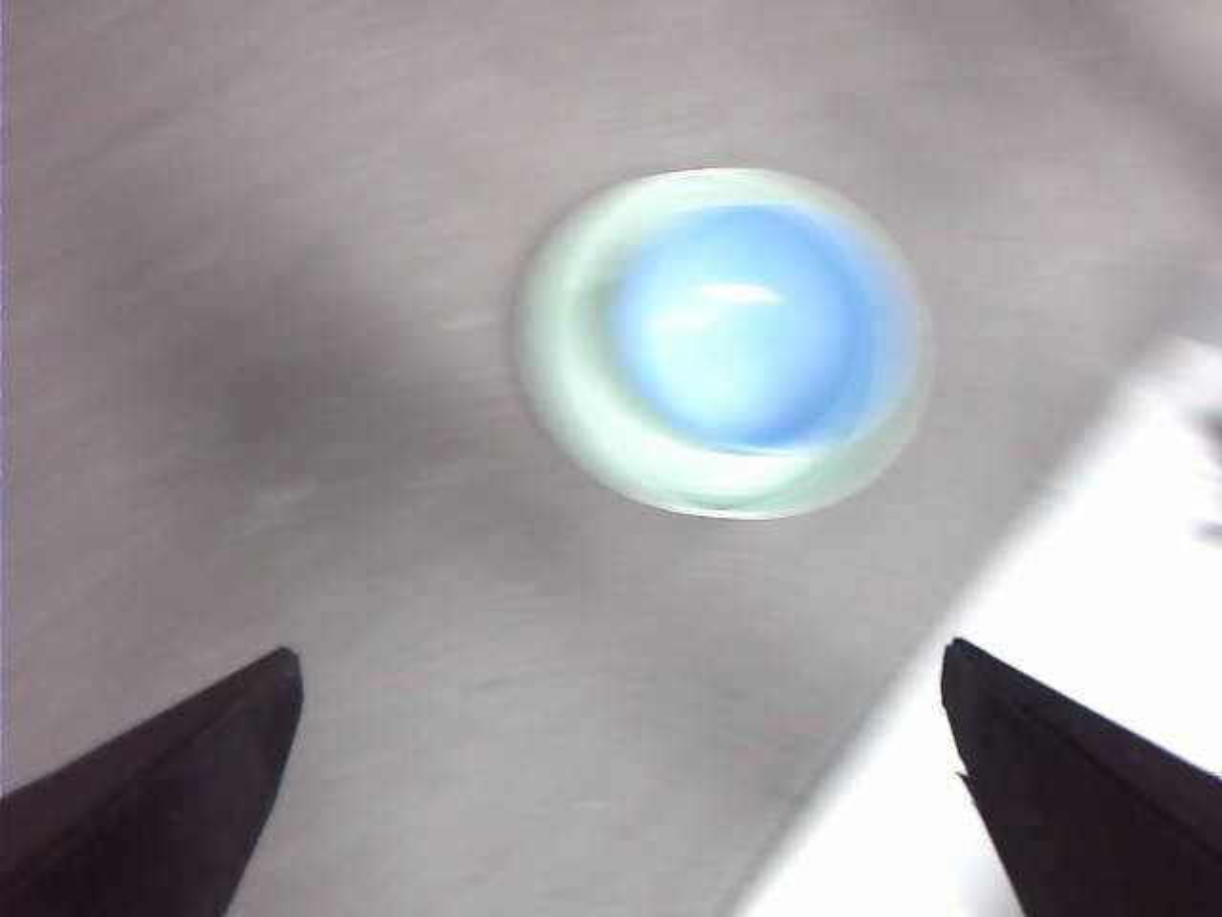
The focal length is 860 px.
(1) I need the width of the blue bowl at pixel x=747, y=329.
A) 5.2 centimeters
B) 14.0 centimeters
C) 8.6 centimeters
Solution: B
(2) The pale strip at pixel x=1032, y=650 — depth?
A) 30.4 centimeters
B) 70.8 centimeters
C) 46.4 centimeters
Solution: C
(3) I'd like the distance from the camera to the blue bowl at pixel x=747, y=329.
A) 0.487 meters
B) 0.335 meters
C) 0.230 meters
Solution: A
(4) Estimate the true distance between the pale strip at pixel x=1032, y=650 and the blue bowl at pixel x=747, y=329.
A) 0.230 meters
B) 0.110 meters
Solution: A
